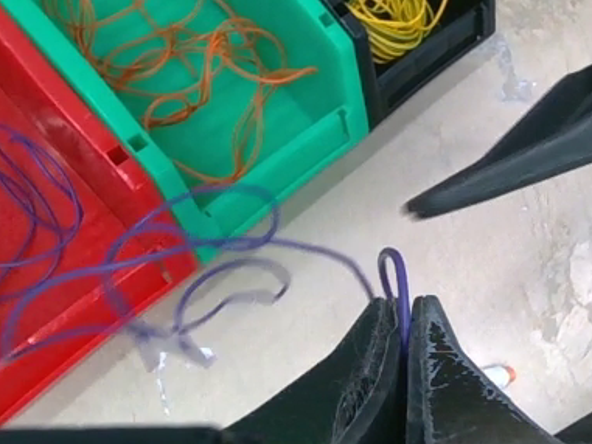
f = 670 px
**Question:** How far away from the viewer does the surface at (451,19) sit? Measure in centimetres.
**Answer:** 42.6

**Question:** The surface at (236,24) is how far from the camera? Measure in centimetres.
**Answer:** 39.6

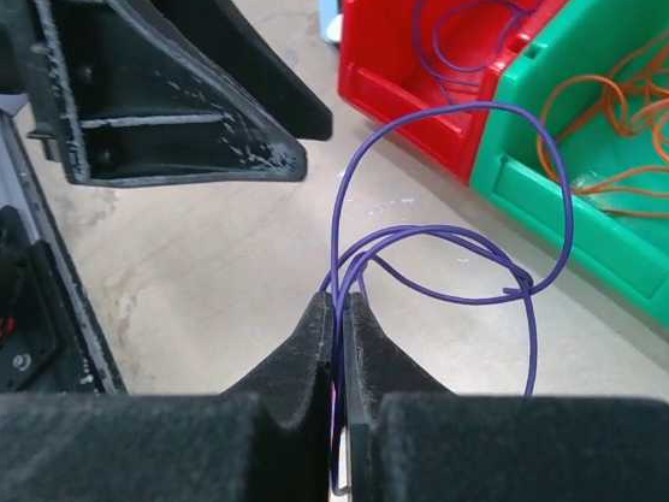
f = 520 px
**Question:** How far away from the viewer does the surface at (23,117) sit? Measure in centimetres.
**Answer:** 60.0

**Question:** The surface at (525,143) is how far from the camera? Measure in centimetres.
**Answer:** 26.5

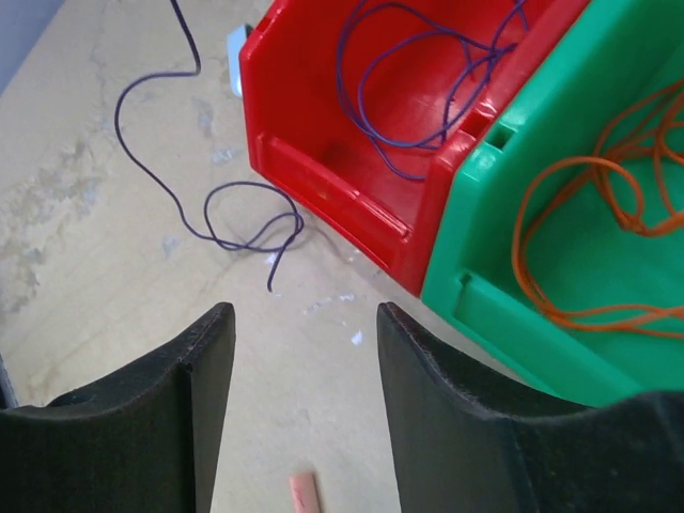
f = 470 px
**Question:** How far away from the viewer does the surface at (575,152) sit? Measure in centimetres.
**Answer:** 17.9

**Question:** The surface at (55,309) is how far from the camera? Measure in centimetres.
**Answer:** 34.3

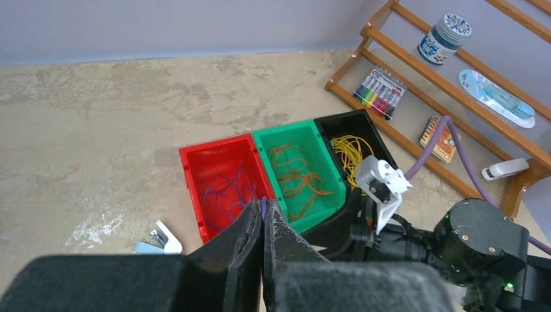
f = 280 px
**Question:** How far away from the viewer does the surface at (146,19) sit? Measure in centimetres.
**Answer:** 52.2

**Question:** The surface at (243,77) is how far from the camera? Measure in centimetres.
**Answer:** 62.3

